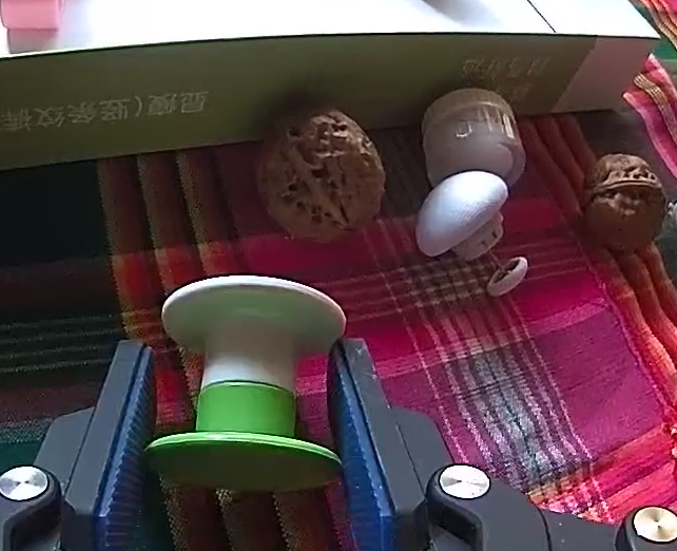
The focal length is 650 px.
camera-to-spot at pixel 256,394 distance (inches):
4.2
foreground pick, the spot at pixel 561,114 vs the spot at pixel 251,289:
spot at pixel 251,289
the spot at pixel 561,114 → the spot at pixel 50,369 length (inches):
7.1
